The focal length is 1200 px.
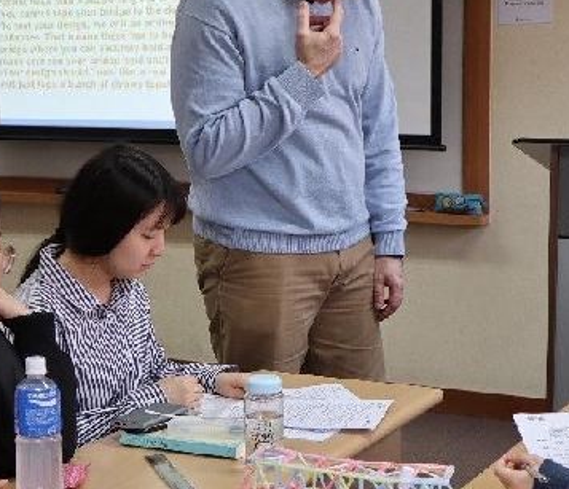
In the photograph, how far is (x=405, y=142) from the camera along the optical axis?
4.30m

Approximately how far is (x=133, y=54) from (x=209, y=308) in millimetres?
2272

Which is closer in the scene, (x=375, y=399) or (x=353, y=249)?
(x=375, y=399)

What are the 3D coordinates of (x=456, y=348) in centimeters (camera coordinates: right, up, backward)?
(64, -39, -445)

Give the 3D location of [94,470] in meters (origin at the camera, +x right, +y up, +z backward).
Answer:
(-0.29, -0.35, -1.86)

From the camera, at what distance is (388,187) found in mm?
2759

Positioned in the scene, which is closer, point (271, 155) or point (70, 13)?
point (271, 155)

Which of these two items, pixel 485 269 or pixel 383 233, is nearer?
pixel 383 233

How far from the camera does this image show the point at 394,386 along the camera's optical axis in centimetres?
231

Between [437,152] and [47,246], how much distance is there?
2.31 meters

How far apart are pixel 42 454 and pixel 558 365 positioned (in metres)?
1.53

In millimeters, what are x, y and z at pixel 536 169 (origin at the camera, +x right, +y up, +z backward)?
(882, 262, -4187)

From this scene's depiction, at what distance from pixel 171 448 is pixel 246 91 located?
0.81m

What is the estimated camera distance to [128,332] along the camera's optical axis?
229 cm

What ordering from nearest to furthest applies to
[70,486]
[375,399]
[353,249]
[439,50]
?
[70,486], [375,399], [353,249], [439,50]

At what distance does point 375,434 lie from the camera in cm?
202

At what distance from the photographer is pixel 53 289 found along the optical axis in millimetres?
2175

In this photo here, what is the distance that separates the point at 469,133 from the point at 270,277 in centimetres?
193

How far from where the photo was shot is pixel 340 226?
2561mm

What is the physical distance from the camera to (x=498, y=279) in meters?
4.33

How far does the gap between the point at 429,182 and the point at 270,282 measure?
1967 mm

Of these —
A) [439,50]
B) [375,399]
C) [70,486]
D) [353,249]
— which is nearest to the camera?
[70,486]

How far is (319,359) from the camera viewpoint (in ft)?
8.73
